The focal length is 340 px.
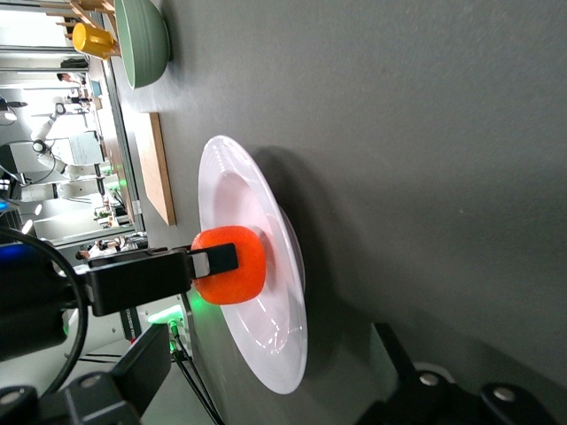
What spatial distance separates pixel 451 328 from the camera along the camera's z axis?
6.10 inches

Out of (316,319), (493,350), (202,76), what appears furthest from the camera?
(202,76)

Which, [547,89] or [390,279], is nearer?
[547,89]

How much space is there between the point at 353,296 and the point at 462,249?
0.088 m

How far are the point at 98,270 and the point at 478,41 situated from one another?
232 millimetres

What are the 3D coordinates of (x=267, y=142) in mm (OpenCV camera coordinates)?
(-16, -58, 279)

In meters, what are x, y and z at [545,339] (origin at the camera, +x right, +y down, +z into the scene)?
(0.092, 0.045, 0.120)

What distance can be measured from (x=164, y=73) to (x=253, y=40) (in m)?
0.352

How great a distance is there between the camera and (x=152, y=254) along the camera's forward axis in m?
0.246

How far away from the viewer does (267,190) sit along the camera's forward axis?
0.208 m

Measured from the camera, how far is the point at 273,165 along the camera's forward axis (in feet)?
0.911

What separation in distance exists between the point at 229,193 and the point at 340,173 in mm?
151

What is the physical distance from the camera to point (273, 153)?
0.274 meters

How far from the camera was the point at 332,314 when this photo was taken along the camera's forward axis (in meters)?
0.244

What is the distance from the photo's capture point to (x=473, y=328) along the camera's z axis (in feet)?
0.474

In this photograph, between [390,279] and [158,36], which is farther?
[158,36]

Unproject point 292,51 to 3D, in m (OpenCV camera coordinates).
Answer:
(0.004, -0.105, 0.221)

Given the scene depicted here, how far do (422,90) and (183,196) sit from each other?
521 millimetres

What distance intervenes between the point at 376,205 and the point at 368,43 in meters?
0.080

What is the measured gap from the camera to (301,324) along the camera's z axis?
0.209 meters

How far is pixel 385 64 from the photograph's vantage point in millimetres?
158

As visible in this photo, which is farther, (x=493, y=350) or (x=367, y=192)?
(x=367, y=192)

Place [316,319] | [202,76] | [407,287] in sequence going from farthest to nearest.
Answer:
[202,76] > [316,319] > [407,287]
